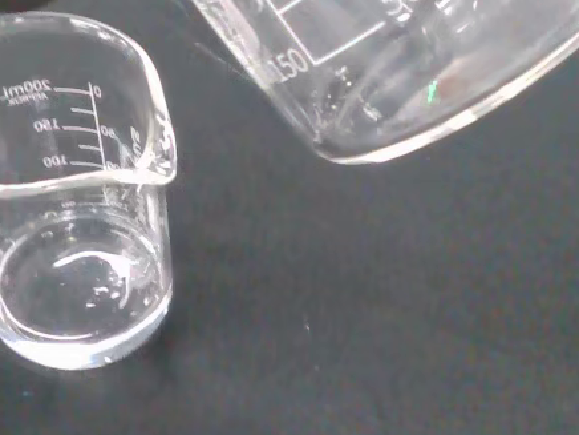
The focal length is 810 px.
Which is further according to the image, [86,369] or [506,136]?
[506,136]

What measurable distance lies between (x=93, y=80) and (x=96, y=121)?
1.8 centimetres

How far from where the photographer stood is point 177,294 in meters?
0.30

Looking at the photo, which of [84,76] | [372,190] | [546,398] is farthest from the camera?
[372,190]

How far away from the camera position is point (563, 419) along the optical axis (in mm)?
278

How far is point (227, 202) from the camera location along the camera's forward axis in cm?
32.6

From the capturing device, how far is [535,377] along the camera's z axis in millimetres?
287

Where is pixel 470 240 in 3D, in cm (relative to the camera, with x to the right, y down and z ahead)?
(7.2, 0.9, 32.3)

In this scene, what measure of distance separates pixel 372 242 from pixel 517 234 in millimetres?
59

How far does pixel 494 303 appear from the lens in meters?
0.30

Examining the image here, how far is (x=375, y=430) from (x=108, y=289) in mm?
101

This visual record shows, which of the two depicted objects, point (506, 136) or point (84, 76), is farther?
point (506, 136)

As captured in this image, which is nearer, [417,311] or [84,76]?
[84,76]

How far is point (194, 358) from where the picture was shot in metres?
0.28

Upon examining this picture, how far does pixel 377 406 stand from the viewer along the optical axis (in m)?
0.28

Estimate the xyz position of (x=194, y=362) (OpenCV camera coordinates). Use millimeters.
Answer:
(-33, 50, 281)

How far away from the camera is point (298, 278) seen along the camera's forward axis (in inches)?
12.05

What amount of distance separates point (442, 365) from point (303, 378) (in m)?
0.05

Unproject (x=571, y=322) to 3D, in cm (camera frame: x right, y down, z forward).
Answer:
(10.4, 3.9, 30.2)

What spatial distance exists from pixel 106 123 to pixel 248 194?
8.1 centimetres

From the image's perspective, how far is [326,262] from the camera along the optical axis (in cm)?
31.1

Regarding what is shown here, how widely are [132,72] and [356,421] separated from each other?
135 millimetres

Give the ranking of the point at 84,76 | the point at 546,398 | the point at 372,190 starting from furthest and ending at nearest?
the point at 372,190
the point at 546,398
the point at 84,76
